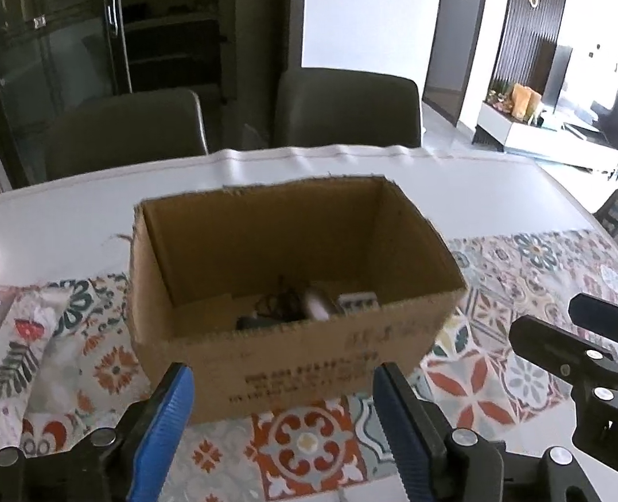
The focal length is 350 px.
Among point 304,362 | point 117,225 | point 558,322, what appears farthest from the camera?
point 117,225

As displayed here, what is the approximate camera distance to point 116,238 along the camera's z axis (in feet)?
1.509

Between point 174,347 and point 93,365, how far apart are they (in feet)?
0.692

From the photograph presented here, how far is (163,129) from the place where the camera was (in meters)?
0.633

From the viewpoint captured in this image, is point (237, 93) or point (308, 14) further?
point (237, 93)

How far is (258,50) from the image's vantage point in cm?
142.0

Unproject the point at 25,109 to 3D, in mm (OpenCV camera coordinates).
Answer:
(-1300, -705, 1158)

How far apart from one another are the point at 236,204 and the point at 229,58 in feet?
4.758

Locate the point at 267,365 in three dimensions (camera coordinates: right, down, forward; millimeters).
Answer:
(-27, 77, 227)

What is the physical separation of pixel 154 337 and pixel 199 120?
0.529 metres

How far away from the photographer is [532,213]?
610 millimetres

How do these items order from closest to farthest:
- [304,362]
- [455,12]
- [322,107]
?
[304,362] < [322,107] < [455,12]

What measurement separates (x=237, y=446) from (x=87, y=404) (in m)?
0.163

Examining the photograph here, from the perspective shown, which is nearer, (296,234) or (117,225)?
(296,234)

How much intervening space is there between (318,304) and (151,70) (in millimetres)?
3223

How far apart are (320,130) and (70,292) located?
0.674m

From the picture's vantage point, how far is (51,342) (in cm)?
32.4

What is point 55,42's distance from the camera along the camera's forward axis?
101.0cm

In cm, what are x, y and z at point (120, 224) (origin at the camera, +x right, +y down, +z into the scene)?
(-28.5, -4.5, 48.3)

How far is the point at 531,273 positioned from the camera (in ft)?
1.573

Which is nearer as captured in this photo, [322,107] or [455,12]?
[322,107]

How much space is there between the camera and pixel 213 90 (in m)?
2.815

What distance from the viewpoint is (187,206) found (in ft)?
0.951
